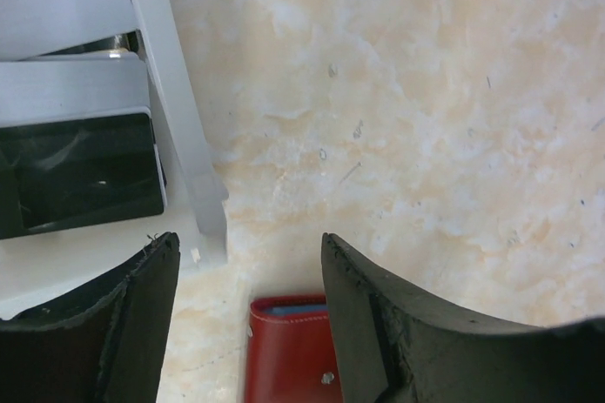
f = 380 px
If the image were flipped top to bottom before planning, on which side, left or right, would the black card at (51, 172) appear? left
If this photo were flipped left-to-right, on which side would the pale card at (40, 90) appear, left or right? right
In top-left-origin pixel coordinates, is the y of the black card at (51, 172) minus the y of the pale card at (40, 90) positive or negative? positive
